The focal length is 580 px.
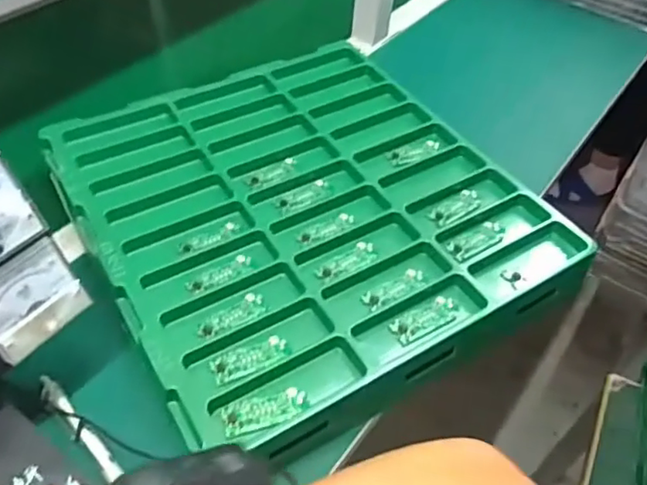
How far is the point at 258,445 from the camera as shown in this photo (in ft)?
1.216

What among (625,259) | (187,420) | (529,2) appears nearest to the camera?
(187,420)

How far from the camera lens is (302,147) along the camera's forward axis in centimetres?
58.5

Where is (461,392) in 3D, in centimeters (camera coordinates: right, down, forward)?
(24.2, 26.3, 100.8)

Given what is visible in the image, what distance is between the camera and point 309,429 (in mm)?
393

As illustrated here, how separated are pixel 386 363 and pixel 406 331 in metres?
0.037

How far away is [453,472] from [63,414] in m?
0.286

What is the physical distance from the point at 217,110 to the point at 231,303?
0.246 metres

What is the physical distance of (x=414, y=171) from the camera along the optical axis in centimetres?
57.0

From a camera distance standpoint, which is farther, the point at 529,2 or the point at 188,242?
the point at 529,2

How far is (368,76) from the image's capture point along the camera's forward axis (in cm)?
67.9

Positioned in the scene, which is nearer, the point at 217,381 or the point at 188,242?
the point at 217,381

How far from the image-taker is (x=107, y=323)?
0.497 meters

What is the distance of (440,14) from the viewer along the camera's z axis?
106.1 centimetres

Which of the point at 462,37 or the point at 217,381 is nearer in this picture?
the point at 217,381

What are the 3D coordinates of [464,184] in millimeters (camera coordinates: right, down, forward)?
(137, -56, 562)

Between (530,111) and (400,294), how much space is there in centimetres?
74.3

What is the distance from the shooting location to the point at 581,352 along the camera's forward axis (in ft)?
4.561

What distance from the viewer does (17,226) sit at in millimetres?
348

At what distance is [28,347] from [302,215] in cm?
24.7

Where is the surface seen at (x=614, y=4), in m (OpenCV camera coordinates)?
(0.459, -0.376, 0.913)

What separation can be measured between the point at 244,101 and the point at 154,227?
20.0 cm

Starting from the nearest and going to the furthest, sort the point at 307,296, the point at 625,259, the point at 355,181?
the point at 307,296
the point at 355,181
the point at 625,259
